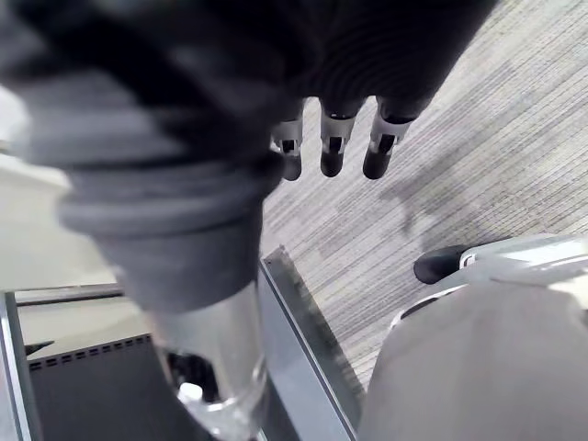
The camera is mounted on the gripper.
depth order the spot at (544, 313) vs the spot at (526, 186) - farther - the spot at (526, 186)
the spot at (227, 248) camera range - 6.2 cm
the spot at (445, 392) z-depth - 12.0 cm
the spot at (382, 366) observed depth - 17.3 cm
